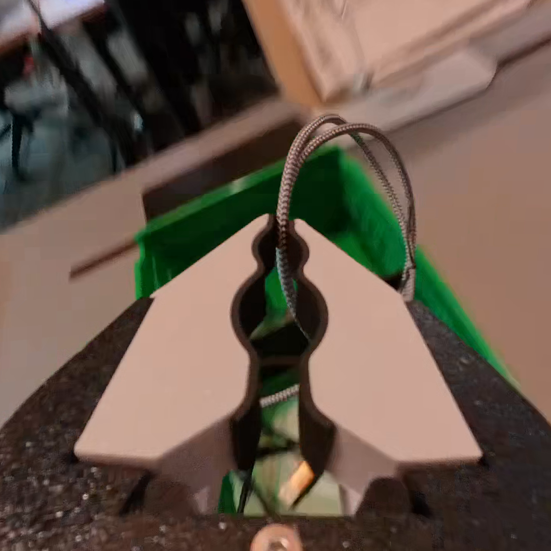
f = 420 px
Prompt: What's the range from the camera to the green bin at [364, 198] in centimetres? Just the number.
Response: 35.5

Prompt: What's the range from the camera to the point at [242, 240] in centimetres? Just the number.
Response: 11.9

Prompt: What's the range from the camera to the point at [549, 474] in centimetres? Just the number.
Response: 6.3

